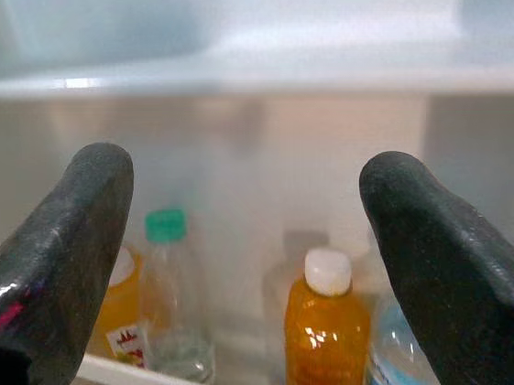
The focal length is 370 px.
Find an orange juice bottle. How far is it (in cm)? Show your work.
Location: (327, 318)
Edges: (286, 316), (368, 316)
Apparent size = 368 - 286 = 82 px
Physical size ≈ 5.1 cm
Depth = focal length × physical size / apparent size = 370 × 5.1 / 82 = 23.0 cm
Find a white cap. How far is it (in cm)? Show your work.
Location: (327, 266)
Edges: (305, 272), (351, 272)
Apparent size = 351 - 305 = 46 px
Physical size ≈ 2.7 cm
Depth = focal length × physical size / apparent size = 370 × 2.7 / 46 = 21.7 cm
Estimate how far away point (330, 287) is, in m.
0.217
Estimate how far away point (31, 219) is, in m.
0.065
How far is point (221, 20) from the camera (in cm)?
19.2
